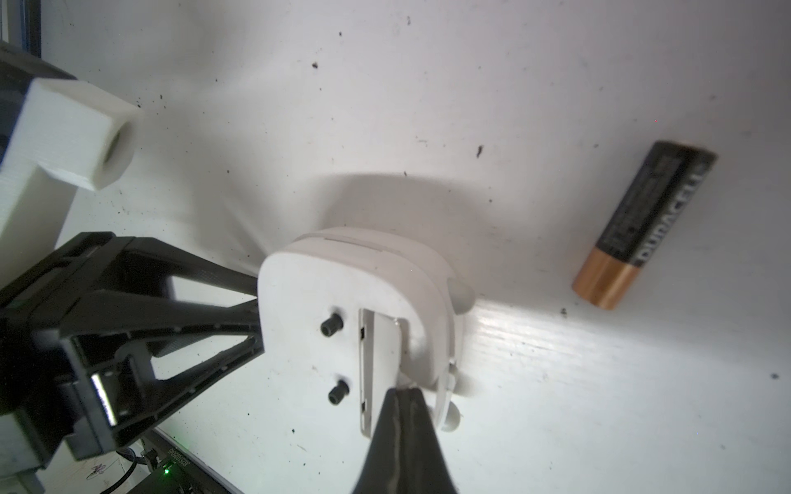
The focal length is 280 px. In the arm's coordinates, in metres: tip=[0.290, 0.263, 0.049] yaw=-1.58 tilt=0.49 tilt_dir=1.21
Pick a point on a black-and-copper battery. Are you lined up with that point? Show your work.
Black-and-copper battery: at (677, 165)
Spot straight below the gripper: (441, 333)
Gap right in the image: about 0.064 m
Gap up in the image: about 0.075 m
Image right, in the arm's axes = (cos(yaw), sin(yaw)) = (cos(-1.58), sin(-1.58)) = (-0.009, -1.000)
Image up, in the arm's axes = (-sin(yaw), cos(yaw)) = (1.000, -0.009)
Move = gap right * image right + gap up * image up = 0.064 * (-0.009, -1.000) + 0.075 * (1.000, -0.009) = (0.074, -0.065) m
Goal = tip + move = (0.290, 0.263) + (0.074, -0.065) = (0.364, 0.198) m
Distance to move = sqrt(0.074^2 + (-0.065)^2) = 0.098 m
Lined up (within 0.02 m)? 0.098 >= 0.02, so no
